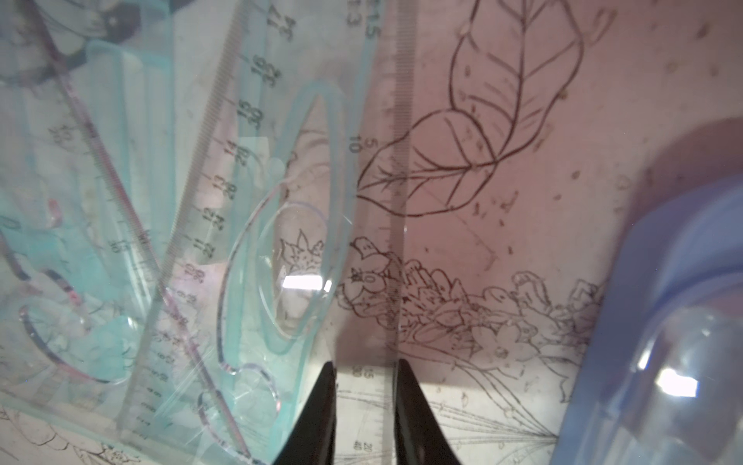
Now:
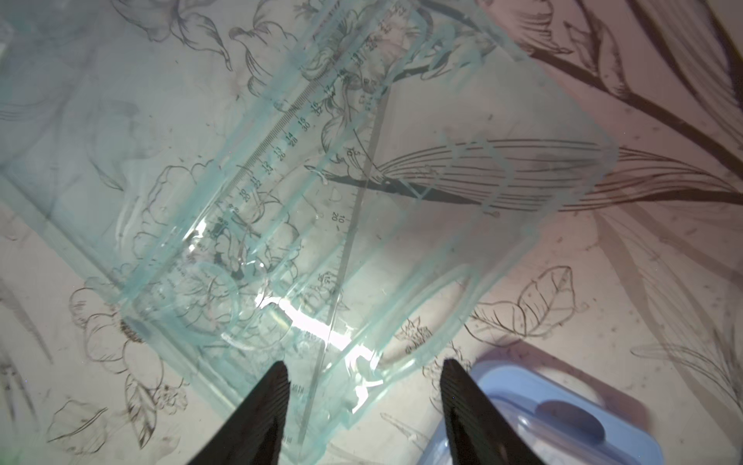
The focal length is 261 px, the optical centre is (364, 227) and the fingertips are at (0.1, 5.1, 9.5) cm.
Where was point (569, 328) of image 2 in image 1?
[588, 89]
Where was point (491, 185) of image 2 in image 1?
out of view
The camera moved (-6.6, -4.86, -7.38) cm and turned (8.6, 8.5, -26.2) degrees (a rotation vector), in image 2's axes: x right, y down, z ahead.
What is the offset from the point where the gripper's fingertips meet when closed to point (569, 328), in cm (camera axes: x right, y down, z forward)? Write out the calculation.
Match in image 1: (588, 89)
Lens distortion: small, but non-square pixels can throw off triangulation
Depth ≈ 14.7 cm
Right of the camera ≈ 11.6 cm
Down from the camera ≈ 5.3 cm
From the fingertips = (right, down, depth) - fingertips = (11.6, 5.3, 14.7) - (0.1, 5.1, 9.5) = (11.5, 0.2, 5.2) cm
Between the fingers? no
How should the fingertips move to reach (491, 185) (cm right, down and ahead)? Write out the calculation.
Match in image 1: out of view, so can't triangulate
Depth ≈ 14.2 cm
Right of the camera ≈ 6.9 cm
Down from the camera ≈ -2.1 cm
From the fingertips = (right, down, depth) - fingertips = (6.9, -2.1, 14.2) - (0.1, 5.1, 9.5) = (6.8, -7.2, 4.7) cm
Between the fingers? no
